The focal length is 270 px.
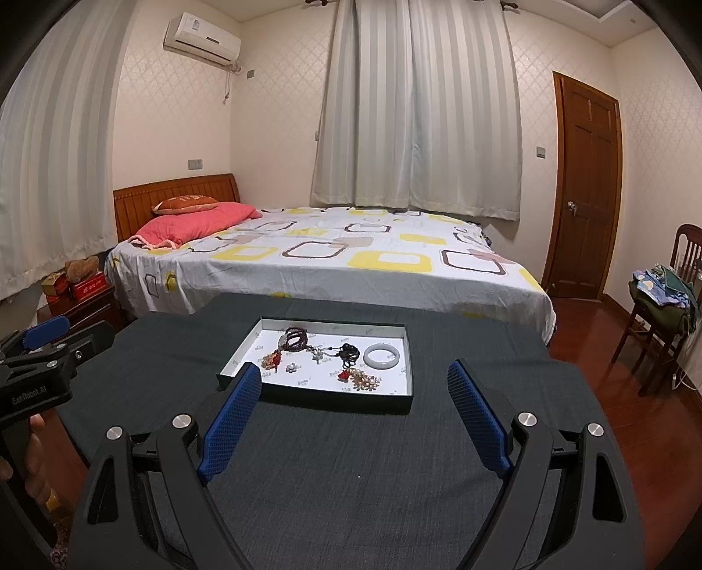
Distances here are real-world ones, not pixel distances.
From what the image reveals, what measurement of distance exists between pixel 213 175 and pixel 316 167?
94.8 cm

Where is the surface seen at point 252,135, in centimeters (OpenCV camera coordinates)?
(-94.2, -146.9, 204.5)

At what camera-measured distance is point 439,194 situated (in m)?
1.857

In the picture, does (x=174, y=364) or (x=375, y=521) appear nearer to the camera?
(x=375, y=521)

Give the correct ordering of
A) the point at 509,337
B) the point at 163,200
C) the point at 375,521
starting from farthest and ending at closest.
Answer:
the point at 163,200
the point at 509,337
the point at 375,521

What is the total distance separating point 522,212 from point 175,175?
9.088 feet

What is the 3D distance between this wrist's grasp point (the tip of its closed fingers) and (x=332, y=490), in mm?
246

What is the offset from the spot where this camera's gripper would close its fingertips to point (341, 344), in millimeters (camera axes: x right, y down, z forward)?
(-29, 69, 422)

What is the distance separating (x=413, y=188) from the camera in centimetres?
192.3

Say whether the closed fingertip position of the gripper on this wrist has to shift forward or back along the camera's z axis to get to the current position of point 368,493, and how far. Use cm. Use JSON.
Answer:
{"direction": "forward", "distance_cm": 13.2}

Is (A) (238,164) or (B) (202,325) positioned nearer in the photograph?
(B) (202,325)

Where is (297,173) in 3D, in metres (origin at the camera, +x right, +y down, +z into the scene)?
(-0.493, -1.042, 2.125)

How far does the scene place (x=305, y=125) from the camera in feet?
6.370

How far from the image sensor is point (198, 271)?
90.7 cm

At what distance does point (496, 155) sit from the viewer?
163.3 cm

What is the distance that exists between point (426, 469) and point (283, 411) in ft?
0.763

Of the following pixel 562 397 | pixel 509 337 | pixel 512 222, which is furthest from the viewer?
pixel 512 222

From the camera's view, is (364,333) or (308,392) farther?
(364,333)

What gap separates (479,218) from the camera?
1.901 m

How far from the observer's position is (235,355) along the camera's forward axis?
47.6 centimetres

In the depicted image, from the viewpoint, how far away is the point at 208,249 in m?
1.074

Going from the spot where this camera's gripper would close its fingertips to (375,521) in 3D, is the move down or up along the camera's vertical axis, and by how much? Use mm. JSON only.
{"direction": "down", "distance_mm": 221}

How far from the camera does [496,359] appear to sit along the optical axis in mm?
495

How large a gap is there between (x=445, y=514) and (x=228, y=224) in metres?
1.752

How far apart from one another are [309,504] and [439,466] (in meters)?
0.172

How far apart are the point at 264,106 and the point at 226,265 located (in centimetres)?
194.2

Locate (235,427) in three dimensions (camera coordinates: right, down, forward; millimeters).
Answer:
(-44, 49, 84)
